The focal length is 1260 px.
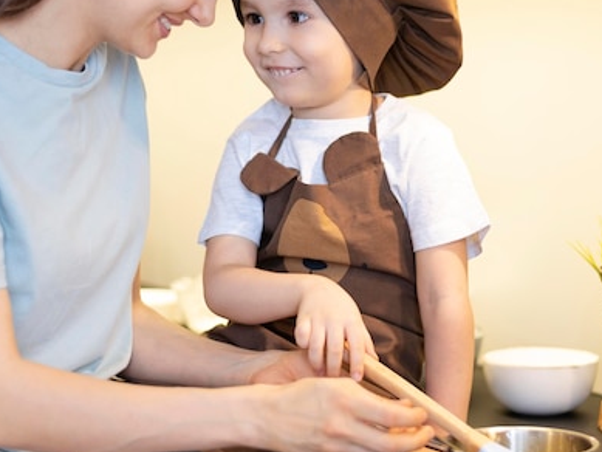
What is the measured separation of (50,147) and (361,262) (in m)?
0.36

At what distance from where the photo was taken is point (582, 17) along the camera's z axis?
1600 mm

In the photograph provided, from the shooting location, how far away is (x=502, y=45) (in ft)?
5.62

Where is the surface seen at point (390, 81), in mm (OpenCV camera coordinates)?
(103, -166, 1442)

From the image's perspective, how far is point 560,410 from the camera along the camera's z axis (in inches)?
60.1

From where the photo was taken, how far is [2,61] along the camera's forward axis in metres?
1.11

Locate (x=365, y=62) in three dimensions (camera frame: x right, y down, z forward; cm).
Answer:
(7, -17, 134)

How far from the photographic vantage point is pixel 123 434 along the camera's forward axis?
1.04 meters

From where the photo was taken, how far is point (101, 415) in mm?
1035

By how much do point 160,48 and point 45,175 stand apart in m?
1.25

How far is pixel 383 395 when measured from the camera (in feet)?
3.99

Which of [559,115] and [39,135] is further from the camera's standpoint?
[559,115]

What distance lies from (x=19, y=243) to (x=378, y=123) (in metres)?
0.45

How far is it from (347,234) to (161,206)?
3.65 ft

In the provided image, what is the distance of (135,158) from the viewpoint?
4.13 feet

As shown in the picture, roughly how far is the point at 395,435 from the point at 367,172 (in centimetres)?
36

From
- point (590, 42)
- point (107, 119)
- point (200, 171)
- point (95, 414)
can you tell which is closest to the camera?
point (95, 414)

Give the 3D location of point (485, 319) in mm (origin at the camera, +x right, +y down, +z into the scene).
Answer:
(260, 132, 1781)

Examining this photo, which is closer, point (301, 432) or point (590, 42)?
point (301, 432)

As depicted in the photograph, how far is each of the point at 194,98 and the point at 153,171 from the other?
0.64 ft

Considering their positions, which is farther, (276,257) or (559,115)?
(559,115)

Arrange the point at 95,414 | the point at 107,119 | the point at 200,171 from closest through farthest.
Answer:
the point at 95,414, the point at 107,119, the point at 200,171

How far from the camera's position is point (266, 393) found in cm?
106
